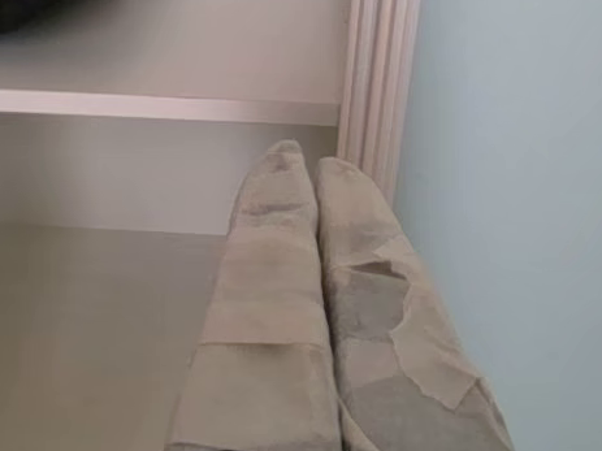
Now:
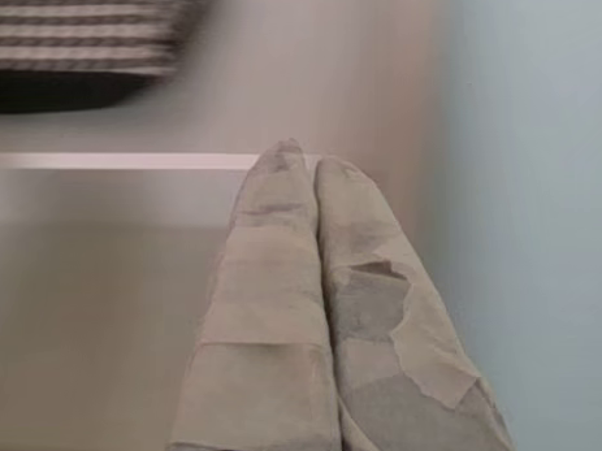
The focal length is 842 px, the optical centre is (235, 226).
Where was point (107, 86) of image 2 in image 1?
[1, 3]
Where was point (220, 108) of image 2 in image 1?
[144, 52]
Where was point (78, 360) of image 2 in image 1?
out of view
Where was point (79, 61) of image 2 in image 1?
out of view
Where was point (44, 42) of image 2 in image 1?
out of view
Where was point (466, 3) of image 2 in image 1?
out of view
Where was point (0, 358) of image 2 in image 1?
out of view
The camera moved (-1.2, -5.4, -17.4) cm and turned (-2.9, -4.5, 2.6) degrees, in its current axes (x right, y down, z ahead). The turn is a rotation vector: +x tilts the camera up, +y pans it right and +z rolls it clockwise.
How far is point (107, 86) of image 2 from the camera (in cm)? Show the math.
In image 1: (1, 3)
Lens distortion: small
Without the rotation = (1, 3) rotated by (2.9, 4.5, -2.6) degrees = (57, -29)
Parallax in y = -29 − 86 = -115 px
Pixels from centre = -29 − 226 = -255 px
Depth = (focal length × move down − pixels from centre × move ahead) ÷ parallax = (842 × (-5.4) − (-255) × (-17.4)) ÷ (-115) = (-4546.8 − 4437) ÷ (-115) = -8983.8 ÷ (-115) = 78.1 cm
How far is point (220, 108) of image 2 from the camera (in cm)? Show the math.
In image 1: (144, 52)
Lens distortion: small
Without the rotation = (144, 52) rotated by (2.9, 4.5, -2.6) degrees = (201, 11)
Parallax in y = 11 − 108 = -97 px
Pixels from centre = 11 − 226 = -215 px
Depth = (focal length × move down − pixels from centre × move ahead) ÷ parallax = (842 × (-5.4) − (-215) × (-17.4)) ÷ (-97) = (-4546.8 − 3741) ÷ (-97) = -8287.8 ÷ (-97) = 85.4 cm
